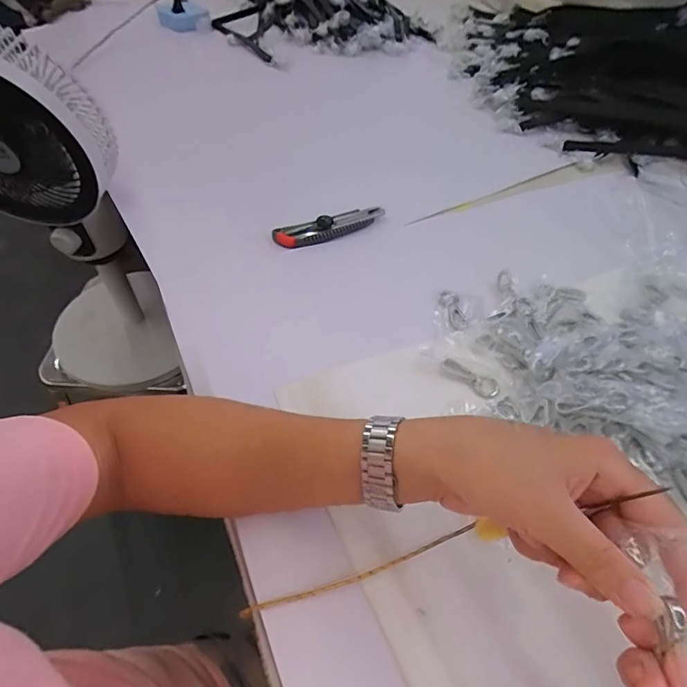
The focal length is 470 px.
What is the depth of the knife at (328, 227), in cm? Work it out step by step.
Edge pixels: (275, 242), (384, 210)
Actual size parallel to the image plane ≈ 14.5 cm
Apparent size = √((384 − 275)² + (242 − 210)²) = 114 px
Distance from the camera = focal length × actual size / apparent size = 470 × 14.5 / 114 = 59.8 cm
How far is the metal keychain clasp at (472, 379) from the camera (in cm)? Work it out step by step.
Edge pixels: (441, 365), (498, 393)
Actual size parallel to the image plane ≈ 6.1 cm
Apparent size = √((498 − 441)² + (393 − 365)²) = 64 px
Distance from the camera = focal length × actual size / apparent size = 470 × 6.1 / 64 = 44.8 cm
